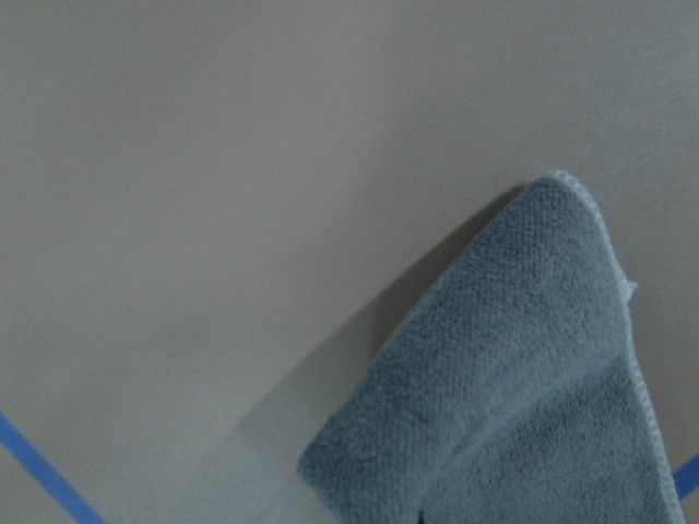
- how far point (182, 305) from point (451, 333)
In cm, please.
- about 10.9 centimetres
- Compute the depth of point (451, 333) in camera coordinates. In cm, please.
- about 17.1 centimetres
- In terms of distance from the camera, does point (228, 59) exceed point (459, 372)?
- yes
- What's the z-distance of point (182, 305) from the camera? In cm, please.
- about 20.6 centimetres
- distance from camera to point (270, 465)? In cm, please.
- about 20.8 centimetres
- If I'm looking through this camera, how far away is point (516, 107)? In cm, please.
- about 18.5 centimetres
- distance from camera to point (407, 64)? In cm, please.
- about 18.8 centimetres
